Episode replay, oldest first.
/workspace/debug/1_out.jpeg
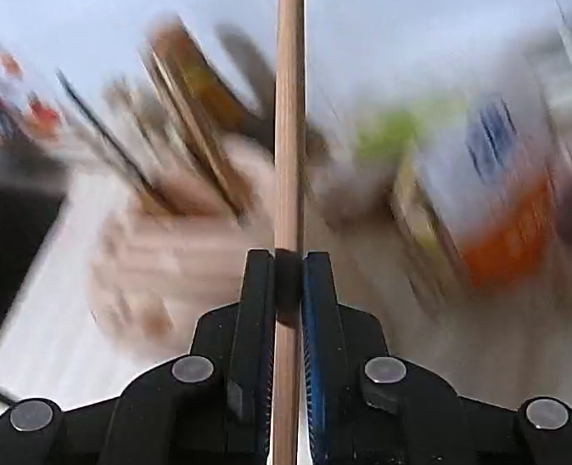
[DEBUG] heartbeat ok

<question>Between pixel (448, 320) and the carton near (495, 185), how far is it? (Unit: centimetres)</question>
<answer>About 13.6 cm.</answer>
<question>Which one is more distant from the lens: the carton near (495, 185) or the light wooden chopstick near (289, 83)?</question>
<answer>The carton.</answer>
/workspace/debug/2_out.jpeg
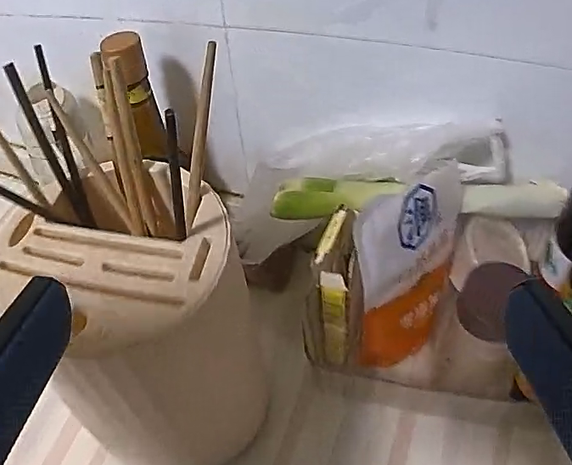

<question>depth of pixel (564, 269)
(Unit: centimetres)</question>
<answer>About 33.2 cm.</answer>
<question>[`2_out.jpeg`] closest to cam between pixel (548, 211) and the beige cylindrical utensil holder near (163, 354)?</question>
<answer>The beige cylindrical utensil holder near (163, 354).</answer>
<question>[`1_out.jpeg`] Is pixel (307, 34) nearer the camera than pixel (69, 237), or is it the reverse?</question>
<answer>Pixel (307, 34).</answer>
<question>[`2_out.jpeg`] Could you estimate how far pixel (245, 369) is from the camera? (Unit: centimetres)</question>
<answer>About 31.6 cm.</answer>
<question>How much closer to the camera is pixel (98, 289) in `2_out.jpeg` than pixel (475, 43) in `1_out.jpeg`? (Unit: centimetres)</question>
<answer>5.4 cm.</answer>
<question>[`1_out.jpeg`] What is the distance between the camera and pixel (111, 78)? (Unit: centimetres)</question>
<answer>About 50.0 cm.</answer>
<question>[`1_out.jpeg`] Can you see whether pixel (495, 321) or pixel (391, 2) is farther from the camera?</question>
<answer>Pixel (495, 321).</answer>
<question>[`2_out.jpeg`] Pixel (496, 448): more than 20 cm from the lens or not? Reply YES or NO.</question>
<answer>YES.</answer>
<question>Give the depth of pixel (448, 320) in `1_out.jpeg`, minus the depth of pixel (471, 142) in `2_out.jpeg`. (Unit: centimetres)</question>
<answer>6.3 cm.</answer>
